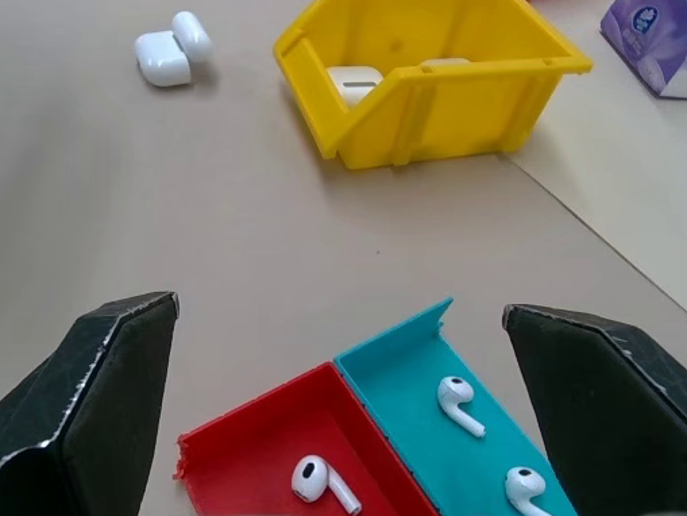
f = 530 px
In camera coordinates, the point at (197, 38) has a depth of 37.6 cm.
Of the two, the point at (342, 513) and the point at (184, 111), the one nearest the camera is the point at (342, 513).
Between the point at (60, 284) and the point at (452, 169), the object deeper in the scene is the point at (452, 169).
Looking through the camera, the point at (301, 153) is about 36.0 cm away.
